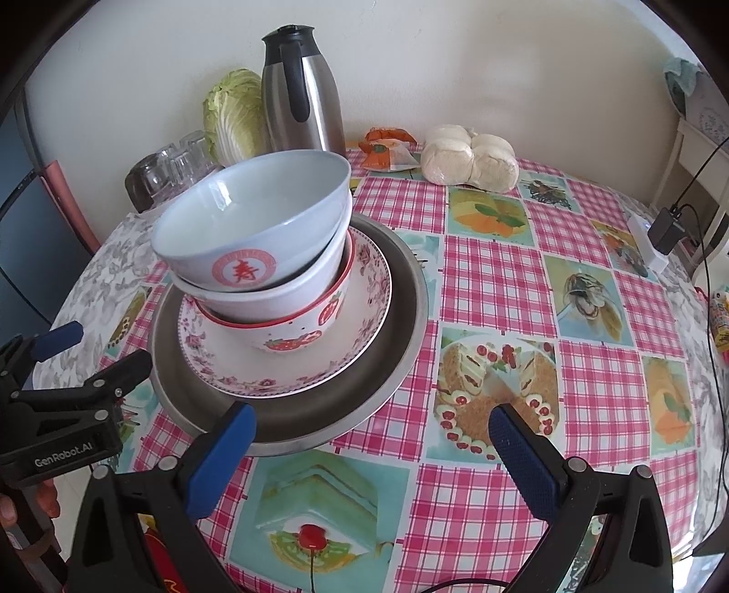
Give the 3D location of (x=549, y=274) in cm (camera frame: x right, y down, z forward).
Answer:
(20.6, -5.4, 27.0)

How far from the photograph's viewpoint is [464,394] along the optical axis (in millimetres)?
209

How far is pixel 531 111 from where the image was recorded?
1.226 ft

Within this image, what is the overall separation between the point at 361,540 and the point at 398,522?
3.0 centimetres

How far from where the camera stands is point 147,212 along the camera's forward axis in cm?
43.0

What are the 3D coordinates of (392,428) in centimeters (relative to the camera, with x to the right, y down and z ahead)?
(1.7, 8.0, 19.9)

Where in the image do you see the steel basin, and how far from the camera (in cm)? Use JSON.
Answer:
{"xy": [401, 346], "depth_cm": 17.9}

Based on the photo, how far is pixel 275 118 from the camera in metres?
0.34

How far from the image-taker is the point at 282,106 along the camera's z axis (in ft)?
1.04

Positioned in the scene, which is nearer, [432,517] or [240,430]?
[240,430]

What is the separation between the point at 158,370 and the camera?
0.17 m

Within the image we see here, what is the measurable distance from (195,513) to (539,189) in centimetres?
54.2

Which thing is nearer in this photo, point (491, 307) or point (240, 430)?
point (240, 430)

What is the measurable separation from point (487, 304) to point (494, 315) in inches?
0.52

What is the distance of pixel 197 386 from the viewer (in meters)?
0.18

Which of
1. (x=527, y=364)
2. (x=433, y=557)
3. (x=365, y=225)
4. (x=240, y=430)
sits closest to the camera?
(x=240, y=430)

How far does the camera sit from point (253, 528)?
6.03 inches

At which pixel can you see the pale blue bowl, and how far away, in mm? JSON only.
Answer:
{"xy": [255, 218], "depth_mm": 158}

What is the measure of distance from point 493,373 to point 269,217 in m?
0.21

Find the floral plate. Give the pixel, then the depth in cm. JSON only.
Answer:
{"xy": [364, 319], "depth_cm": 21.1}
